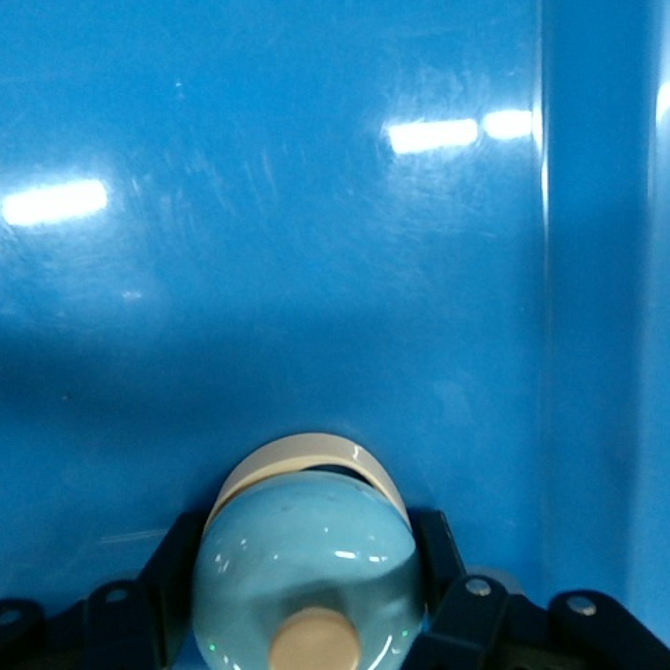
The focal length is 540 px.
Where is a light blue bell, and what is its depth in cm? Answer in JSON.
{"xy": [309, 572], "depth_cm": 12.1}
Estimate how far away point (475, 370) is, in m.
0.147
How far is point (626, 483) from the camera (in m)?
0.126
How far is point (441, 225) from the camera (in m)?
0.140
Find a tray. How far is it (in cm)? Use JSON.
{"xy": [623, 279], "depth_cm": 12.1}
